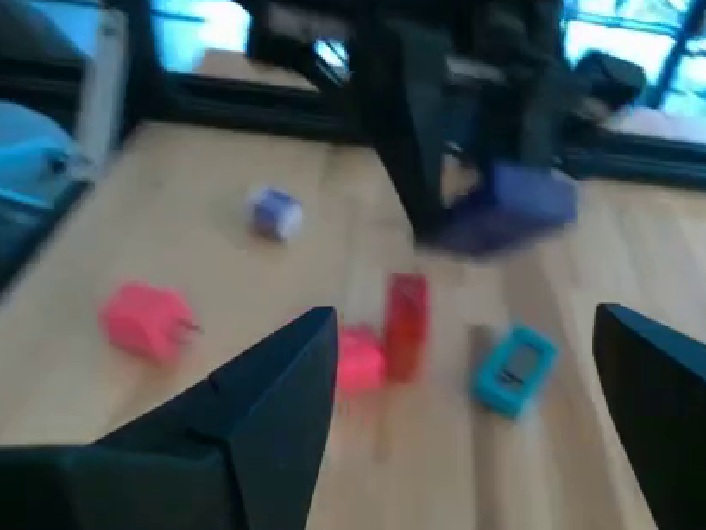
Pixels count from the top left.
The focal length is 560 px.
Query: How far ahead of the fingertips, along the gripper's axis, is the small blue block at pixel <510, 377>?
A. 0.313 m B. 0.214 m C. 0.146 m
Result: B
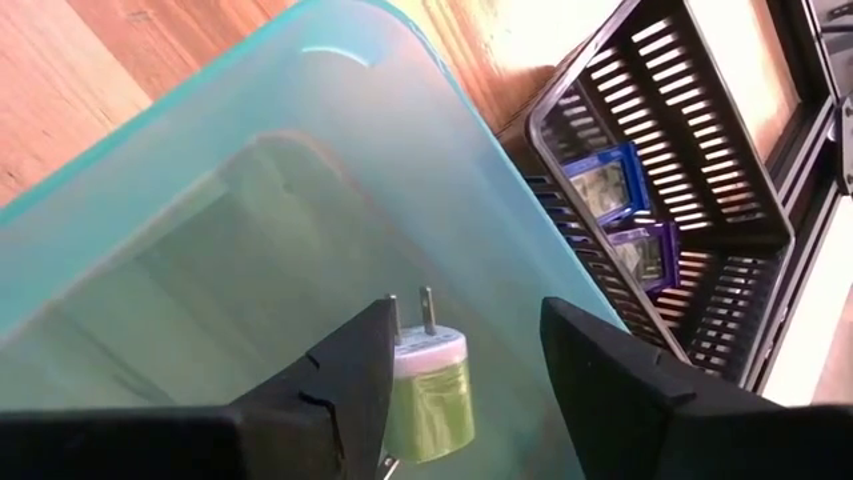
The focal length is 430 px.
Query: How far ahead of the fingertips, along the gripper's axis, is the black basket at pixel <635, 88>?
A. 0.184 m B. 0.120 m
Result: B
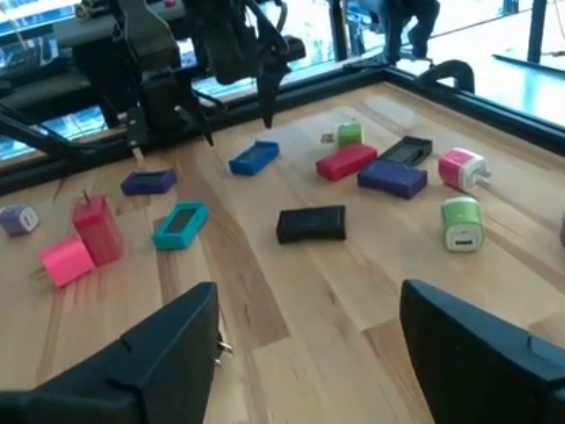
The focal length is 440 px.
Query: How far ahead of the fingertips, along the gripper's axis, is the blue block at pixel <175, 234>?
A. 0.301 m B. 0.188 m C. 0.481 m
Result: A
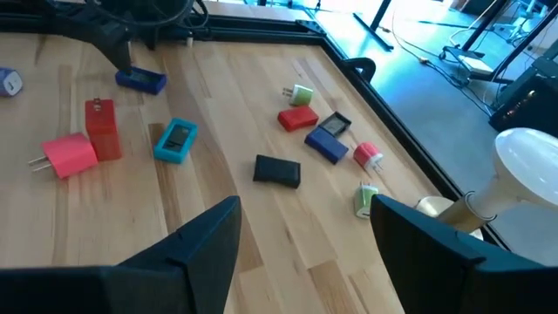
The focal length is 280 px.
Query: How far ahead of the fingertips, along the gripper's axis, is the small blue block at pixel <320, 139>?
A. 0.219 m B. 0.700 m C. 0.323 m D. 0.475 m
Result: C
